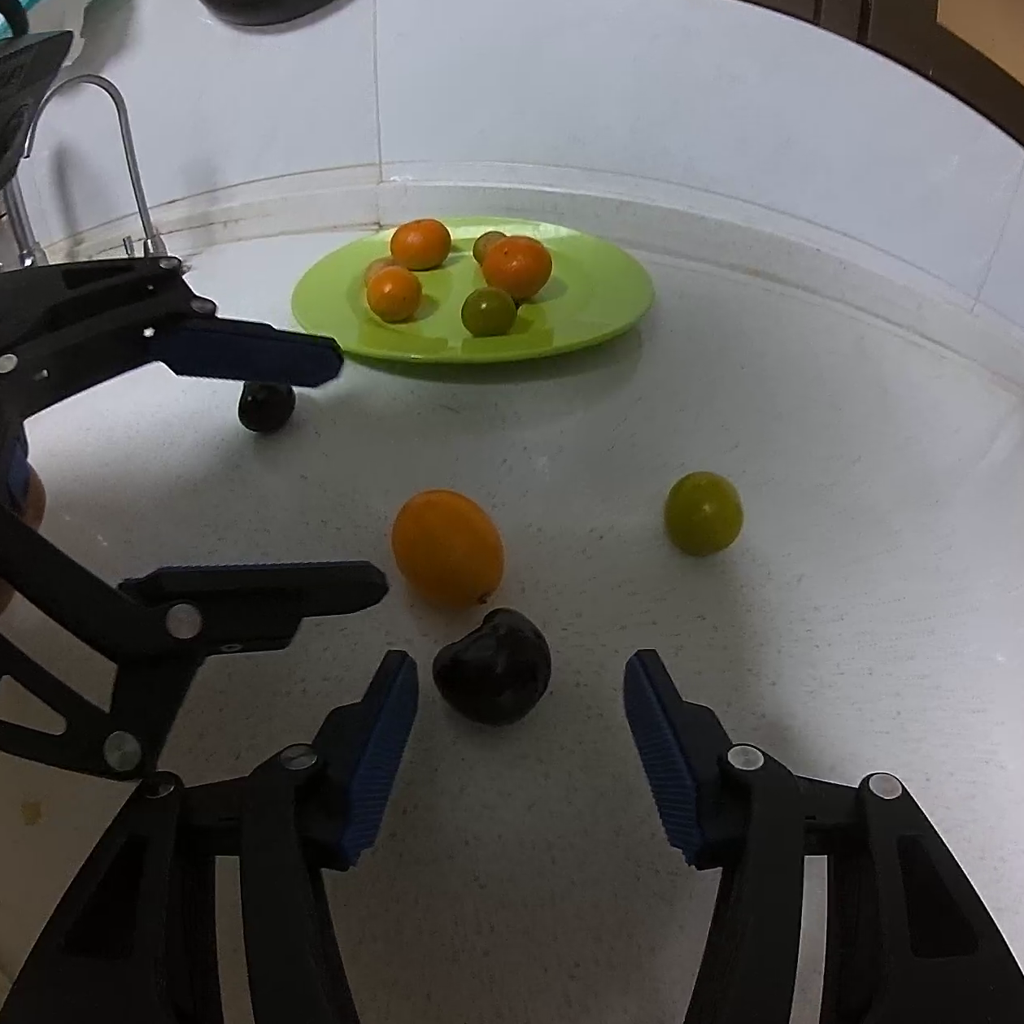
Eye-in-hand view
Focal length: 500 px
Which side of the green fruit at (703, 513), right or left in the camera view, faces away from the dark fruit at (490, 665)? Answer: right
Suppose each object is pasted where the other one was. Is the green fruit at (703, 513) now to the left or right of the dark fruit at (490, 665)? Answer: left
